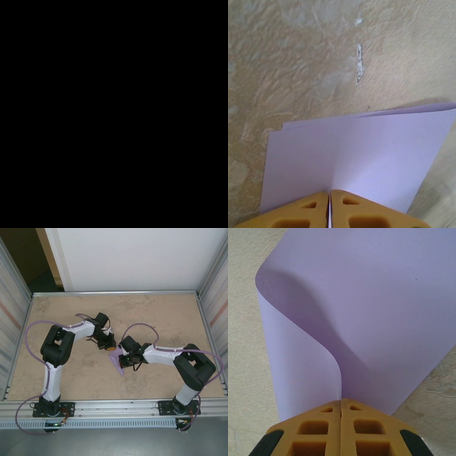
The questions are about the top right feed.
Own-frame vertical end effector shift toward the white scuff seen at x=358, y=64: up
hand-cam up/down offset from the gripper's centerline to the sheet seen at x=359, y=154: 0.7 inches up
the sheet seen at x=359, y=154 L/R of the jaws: right
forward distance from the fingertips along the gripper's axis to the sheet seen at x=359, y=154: 0.2 inches
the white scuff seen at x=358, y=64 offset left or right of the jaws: 0.3 inches to the right
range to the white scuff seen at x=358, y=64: 2.7 inches
